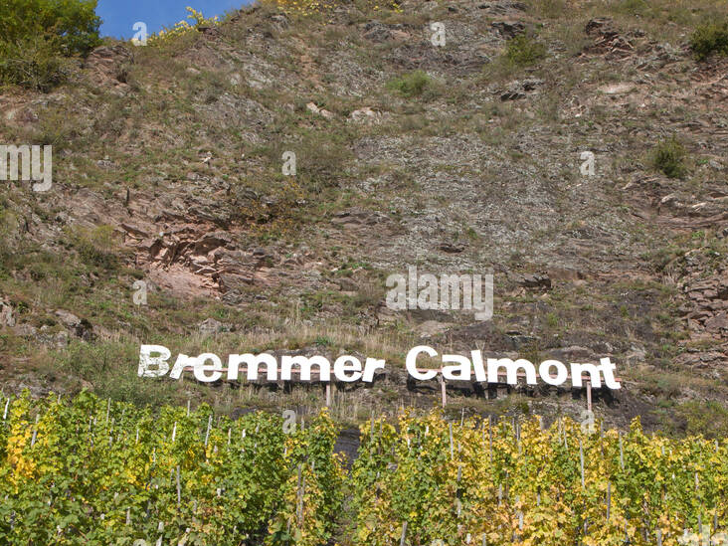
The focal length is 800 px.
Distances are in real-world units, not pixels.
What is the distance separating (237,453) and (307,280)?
22541 mm

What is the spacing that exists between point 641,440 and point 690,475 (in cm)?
291

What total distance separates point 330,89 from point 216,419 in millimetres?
32537

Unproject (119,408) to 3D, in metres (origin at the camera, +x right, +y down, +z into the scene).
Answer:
(-6.06, 3.40, 20.44)

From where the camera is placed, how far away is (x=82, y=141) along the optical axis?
39.0 metres

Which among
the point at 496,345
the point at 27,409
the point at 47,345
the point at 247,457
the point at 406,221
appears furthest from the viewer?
the point at 406,221

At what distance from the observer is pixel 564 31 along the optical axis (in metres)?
54.5

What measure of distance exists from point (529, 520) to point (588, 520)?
269cm

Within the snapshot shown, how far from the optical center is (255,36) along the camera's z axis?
168 ft

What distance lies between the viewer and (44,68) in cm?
4202

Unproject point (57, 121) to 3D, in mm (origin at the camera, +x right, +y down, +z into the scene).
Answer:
(-14051, -6877, 39254)

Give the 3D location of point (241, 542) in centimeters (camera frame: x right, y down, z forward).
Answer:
(-160, 353, 1043)

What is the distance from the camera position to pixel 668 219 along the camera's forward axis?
38.9m

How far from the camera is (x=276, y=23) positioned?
53263 millimetres

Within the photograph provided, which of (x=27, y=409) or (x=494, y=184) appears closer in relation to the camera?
(x=27, y=409)

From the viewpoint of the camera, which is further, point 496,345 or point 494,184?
point 494,184

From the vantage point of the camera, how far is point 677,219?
38.7m

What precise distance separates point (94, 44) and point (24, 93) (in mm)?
6044

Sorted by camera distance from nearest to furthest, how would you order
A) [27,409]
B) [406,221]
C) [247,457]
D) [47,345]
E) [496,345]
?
[247,457], [27,409], [47,345], [496,345], [406,221]

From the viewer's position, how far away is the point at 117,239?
35086 mm

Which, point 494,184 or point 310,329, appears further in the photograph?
point 494,184

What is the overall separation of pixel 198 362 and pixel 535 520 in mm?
20426

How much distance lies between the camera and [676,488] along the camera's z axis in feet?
43.0
